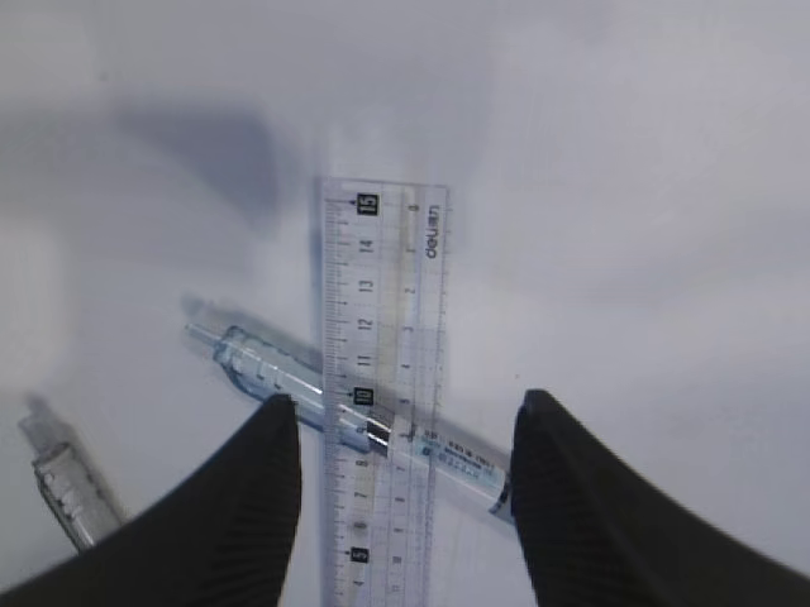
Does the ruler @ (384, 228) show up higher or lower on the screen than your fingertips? higher
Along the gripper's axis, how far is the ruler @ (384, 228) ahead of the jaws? 0.04 m
